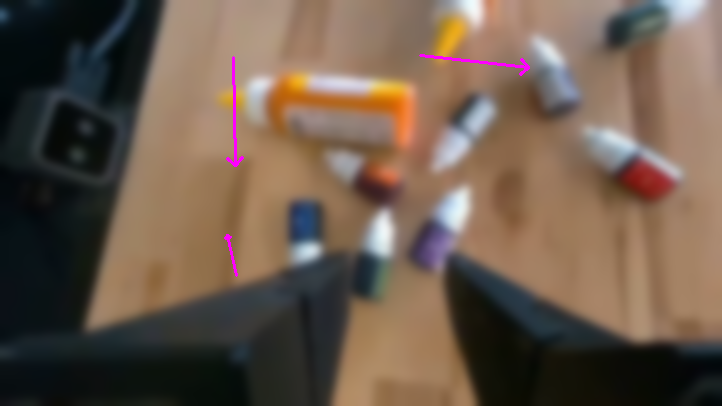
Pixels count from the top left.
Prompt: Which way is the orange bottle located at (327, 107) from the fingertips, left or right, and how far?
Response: 3.2 centimeters left.

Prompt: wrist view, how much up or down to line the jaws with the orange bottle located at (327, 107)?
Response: 3.5 centimeters up.

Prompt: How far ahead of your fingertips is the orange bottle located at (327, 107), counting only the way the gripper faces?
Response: 10.7 centimeters.

